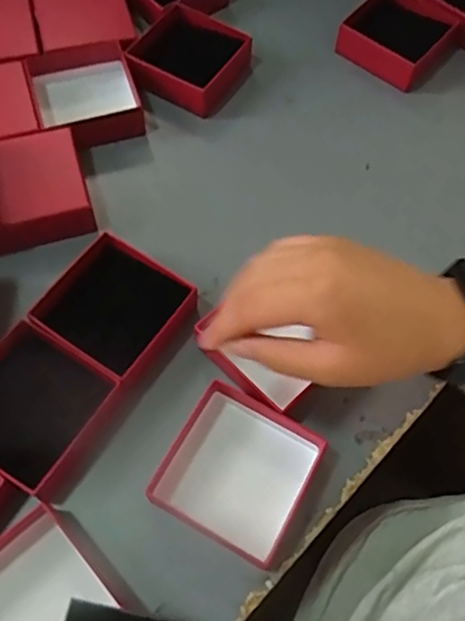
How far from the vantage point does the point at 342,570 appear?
474 mm

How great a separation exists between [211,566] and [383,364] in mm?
189

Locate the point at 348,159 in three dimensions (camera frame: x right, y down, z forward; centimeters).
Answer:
(10.6, -13.8, 52.9)

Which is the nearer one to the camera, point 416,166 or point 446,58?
point 416,166

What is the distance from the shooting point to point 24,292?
46.3 centimetres

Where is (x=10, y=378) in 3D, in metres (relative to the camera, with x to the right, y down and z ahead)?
(-0.153, 0.046, 0.408)

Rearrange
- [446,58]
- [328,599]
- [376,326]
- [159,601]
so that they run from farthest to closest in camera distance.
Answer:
1. [446,58]
2. [328,599]
3. [159,601]
4. [376,326]

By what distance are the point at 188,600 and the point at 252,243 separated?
270 mm

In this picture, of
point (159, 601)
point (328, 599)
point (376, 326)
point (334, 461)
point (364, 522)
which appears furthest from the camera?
point (364, 522)

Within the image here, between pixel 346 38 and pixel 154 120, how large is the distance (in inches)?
8.17

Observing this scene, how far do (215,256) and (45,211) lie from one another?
0.452 ft

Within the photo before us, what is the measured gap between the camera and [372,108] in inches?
21.67

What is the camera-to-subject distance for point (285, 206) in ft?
1.674

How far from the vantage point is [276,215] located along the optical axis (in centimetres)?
50.7

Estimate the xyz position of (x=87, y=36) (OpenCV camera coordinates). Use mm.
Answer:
(-136, -257, 545)

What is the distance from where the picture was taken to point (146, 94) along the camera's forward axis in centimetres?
55.4

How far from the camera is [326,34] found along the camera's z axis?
0.604 meters

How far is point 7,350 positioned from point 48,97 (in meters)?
0.271

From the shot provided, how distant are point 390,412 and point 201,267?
7.27 inches

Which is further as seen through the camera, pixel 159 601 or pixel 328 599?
pixel 328 599

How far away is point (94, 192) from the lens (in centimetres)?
50.9

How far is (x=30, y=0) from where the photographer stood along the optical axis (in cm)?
56.3

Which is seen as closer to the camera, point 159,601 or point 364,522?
point 159,601
